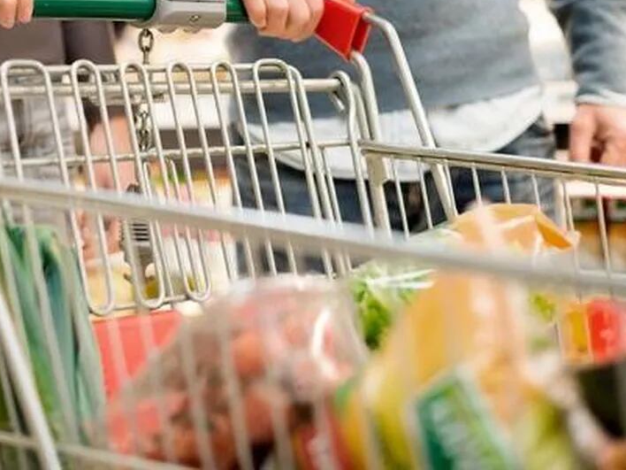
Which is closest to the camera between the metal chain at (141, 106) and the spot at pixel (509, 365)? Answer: The spot at pixel (509, 365), it seems.
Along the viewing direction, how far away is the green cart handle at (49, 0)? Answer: I'd estimate 1.95m.
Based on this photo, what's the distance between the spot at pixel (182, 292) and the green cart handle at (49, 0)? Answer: About 0.34m apart.
